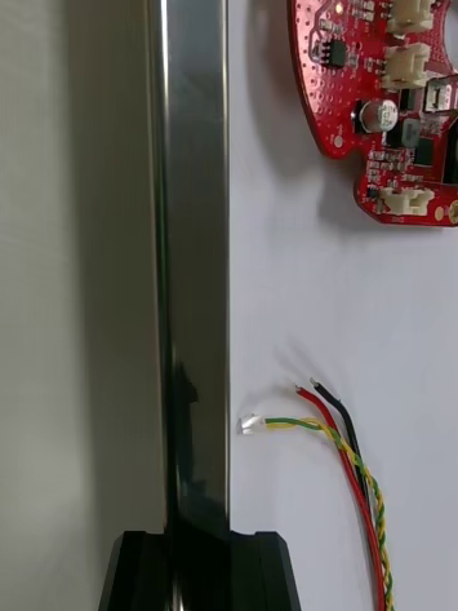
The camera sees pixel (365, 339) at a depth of 151 mm.
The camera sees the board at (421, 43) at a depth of 135 mm.
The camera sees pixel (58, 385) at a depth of 113 mm.
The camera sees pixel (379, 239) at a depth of 146 mm.
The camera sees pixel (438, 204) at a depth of 148 mm.
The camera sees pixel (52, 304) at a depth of 108 mm.
